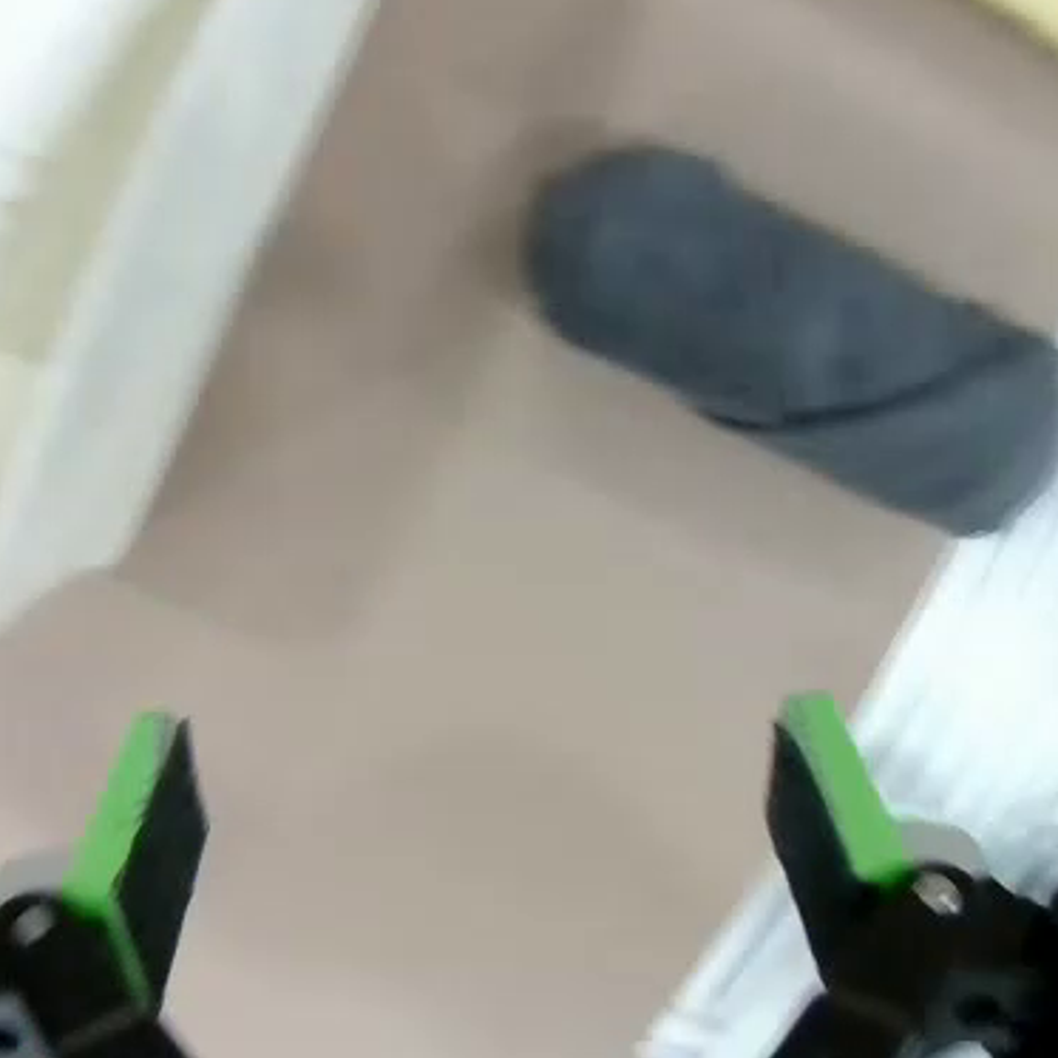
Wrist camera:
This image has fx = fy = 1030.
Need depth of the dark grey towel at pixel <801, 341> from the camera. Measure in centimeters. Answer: Roughly 31.4 cm.
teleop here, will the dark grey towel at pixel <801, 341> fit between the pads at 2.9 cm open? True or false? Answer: False.
